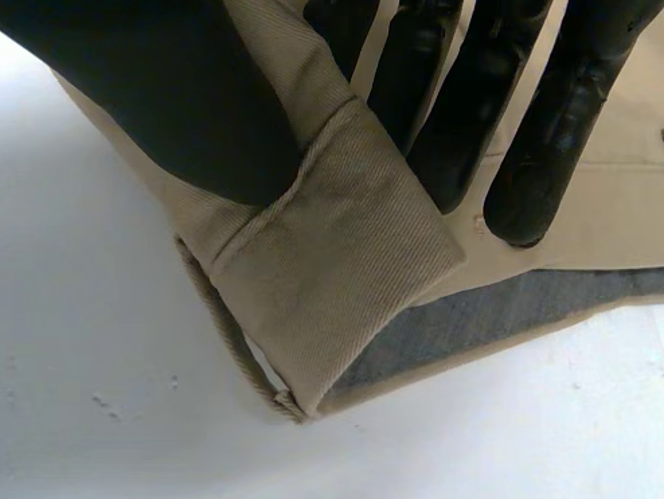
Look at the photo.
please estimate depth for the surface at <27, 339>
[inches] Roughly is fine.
About 5 in.
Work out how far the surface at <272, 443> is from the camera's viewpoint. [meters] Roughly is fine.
Around 0.14 m.
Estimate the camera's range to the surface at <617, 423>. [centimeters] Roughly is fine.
It's about 19 cm away.
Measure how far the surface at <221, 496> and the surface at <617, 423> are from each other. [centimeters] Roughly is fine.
My estimate is 14 cm.
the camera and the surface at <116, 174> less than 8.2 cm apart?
no
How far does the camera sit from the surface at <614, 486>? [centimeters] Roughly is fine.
Estimated at 19 cm.
